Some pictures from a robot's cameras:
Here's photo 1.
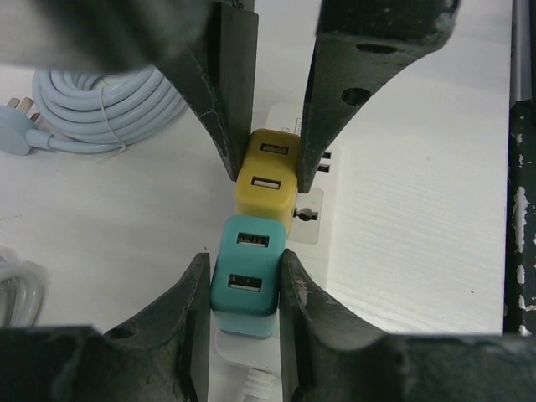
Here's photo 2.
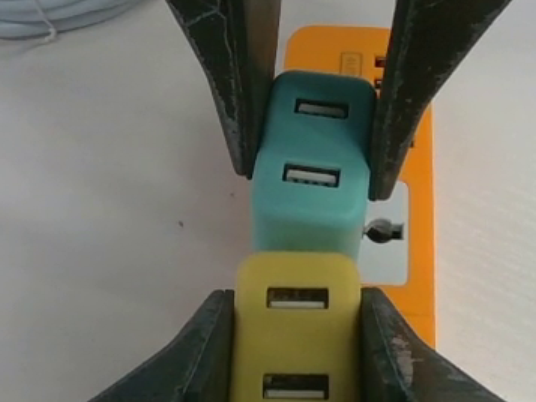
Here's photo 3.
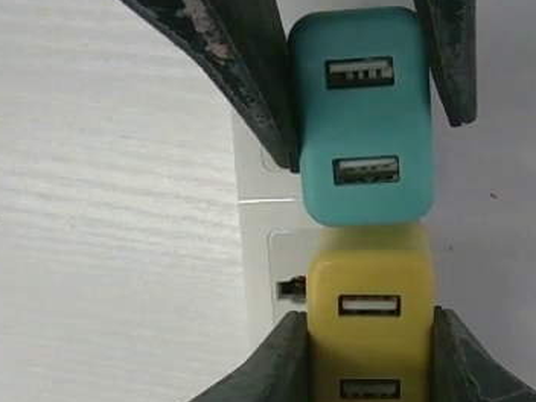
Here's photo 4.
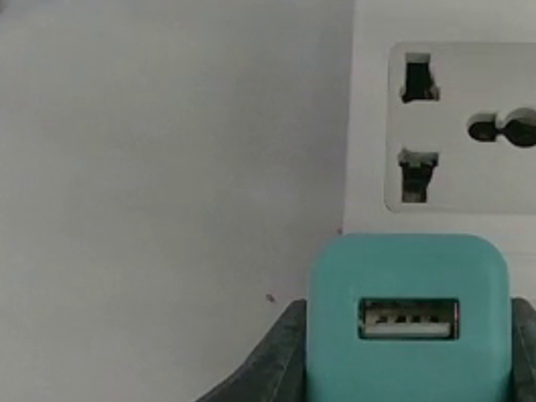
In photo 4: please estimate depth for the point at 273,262 Somewhere near 19.2 cm.
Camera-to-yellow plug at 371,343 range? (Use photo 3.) About 12.8 cm.
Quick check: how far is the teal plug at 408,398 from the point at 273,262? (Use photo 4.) About 9.0 cm apart.
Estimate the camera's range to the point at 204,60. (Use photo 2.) The point at 204,60 sits about 12.0 cm away.
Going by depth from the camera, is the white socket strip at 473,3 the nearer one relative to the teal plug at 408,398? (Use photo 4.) no
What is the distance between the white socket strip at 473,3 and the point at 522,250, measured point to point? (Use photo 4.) 5.0 cm or so.
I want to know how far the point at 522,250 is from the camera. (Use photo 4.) 15.2 cm from the camera.
